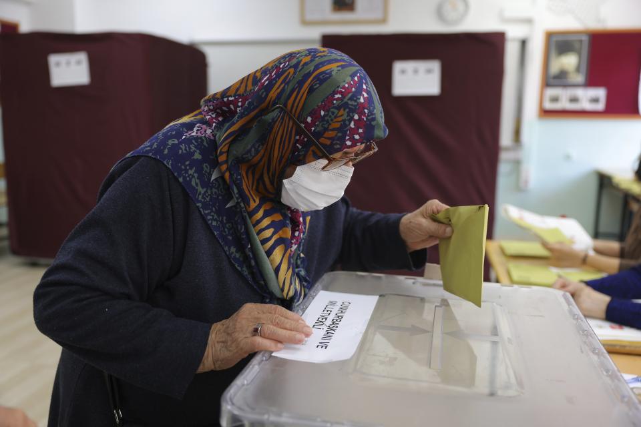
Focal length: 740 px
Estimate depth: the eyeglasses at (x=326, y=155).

Its depth is about 50.1 inches.

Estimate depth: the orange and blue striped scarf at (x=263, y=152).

Its depth is about 50.7 inches.

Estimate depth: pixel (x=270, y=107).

Its depth is about 49.7 inches.

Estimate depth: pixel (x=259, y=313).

Its depth is about 44.6 inches.

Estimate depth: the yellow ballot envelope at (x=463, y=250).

Its depth is about 50.1 inches.

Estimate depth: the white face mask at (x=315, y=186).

Its depth is about 52.3 inches.

